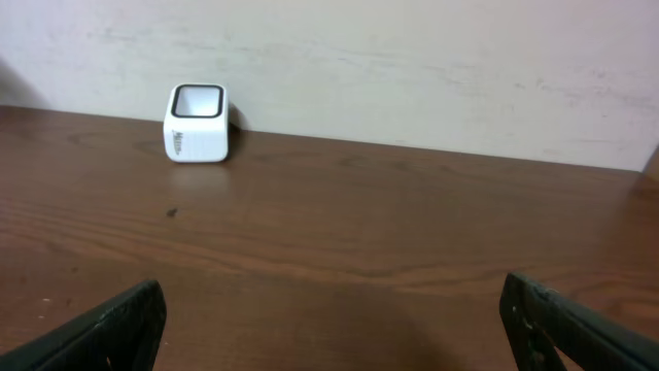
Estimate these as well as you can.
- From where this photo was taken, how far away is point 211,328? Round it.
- 27 cm from the camera.
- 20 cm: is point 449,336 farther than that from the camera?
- Yes.
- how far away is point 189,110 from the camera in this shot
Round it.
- That's 49 cm.
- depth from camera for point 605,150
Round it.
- Maybe 59 cm.
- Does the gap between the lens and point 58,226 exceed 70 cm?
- No.
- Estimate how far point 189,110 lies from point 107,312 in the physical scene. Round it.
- Close to 46 cm.
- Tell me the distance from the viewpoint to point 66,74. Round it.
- I'd say 58 cm.
